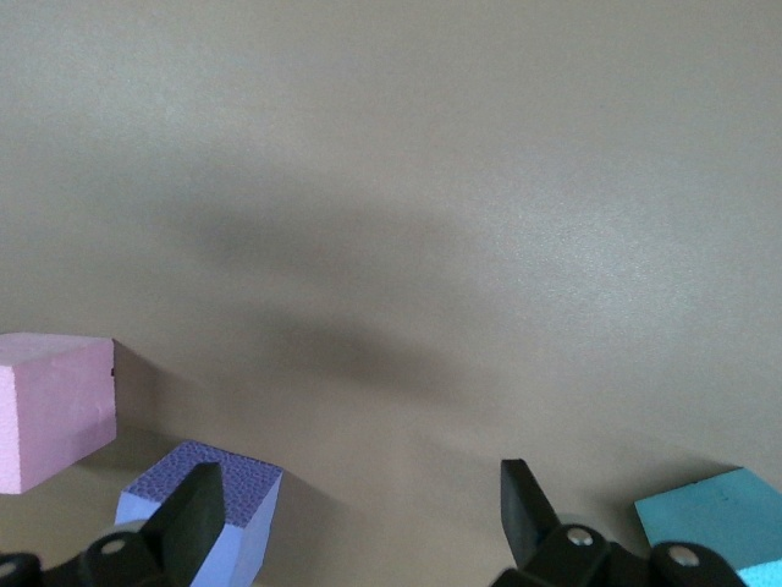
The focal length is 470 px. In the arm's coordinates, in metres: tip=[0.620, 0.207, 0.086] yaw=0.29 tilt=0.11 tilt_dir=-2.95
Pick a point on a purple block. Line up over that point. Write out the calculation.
Purple block: pixel (251, 482)
Going straight down, the gripper lands at: (389, 388)
Offset right in the picture ~ -0.071 m
Offset up in the picture ~ -0.045 m
Picture right, in the arm's axes = (cos(yaw), sin(yaw)) = (cos(0.29), sin(0.29)) = (0.958, 0.286)
Picture up, in the arm's axes = (-sin(yaw), cos(yaw)) = (-0.286, 0.958)
Move = offset right * picture right + offset up * picture up = -0.071 * (0.958, 0.286) + (-0.045) * (-0.286, 0.958) = (-0.055, -0.063) m
Goal = tip + move = (0.620, 0.207) + (-0.055, -0.063) = (0.565, 0.144) m
Distance to move = sqrt((-0.055)**2 + (-0.063)**2) = 0.084 m
Lined up already (within 0.02 m)? 0.084 >= 0.02, so no
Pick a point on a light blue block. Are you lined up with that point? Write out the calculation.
Light blue block: pixel (728, 513)
Going straight down, the gripper lands at: (389, 388)
Offset right in the picture ~ 0.160 m
Offset up in the picture ~ -0.050 m
Picture right, in the arm's axes = (cos(yaw), sin(yaw)) = (cos(0.29), sin(0.29)) = (0.958, 0.286)
Picture up, in the arm's axes = (-sin(yaw), cos(yaw)) = (-0.286, 0.958)
Move = offset right * picture right + offset up * picture up = 0.160 * (0.958, 0.286) + (-0.050) * (-0.286, 0.958) = (0.168, -0.002) m
Goal = tip + move = (0.620, 0.207) + (0.168, -0.002) = (0.788, 0.205) m
Distance to move = sqrt(0.168**2 + (-0.002)**2) = 0.168 m
Lined up (within 0.02 m)? 0.168 >= 0.02, so no
